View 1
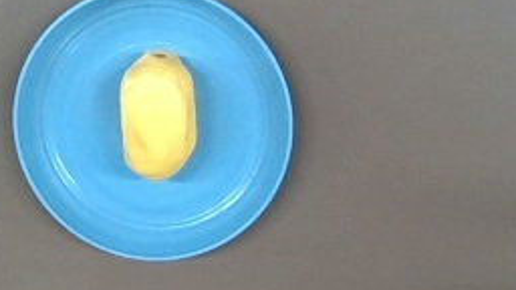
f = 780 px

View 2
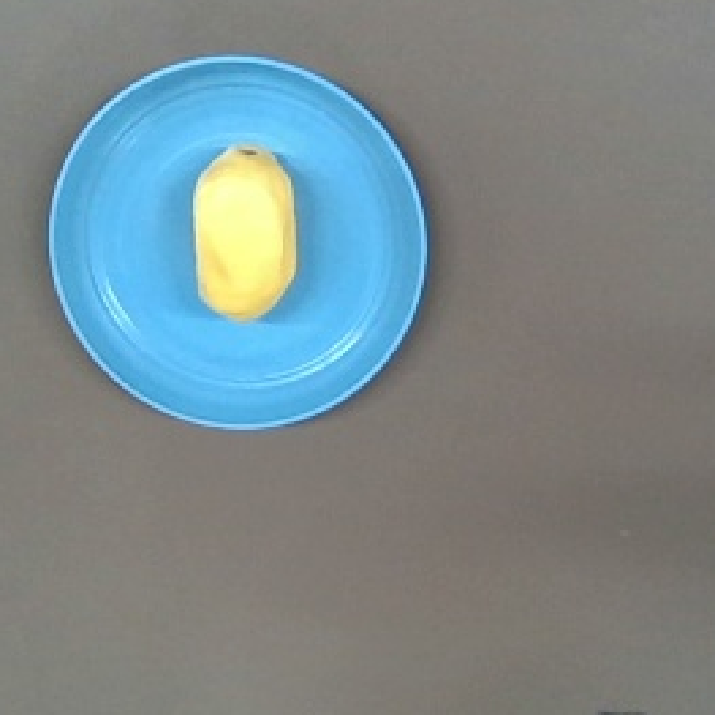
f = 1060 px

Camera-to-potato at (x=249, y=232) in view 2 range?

51.7 cm

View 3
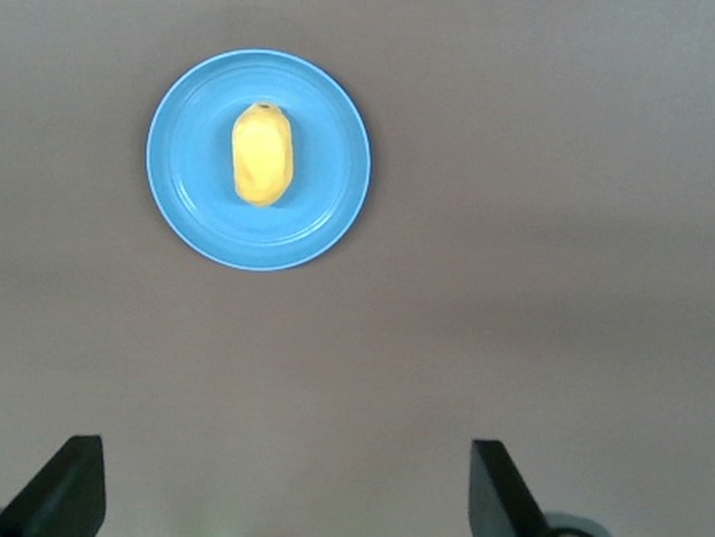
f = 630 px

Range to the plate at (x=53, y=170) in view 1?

57.0 cm

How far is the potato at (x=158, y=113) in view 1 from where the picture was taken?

51.5 cm

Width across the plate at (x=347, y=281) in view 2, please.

19.9 cm

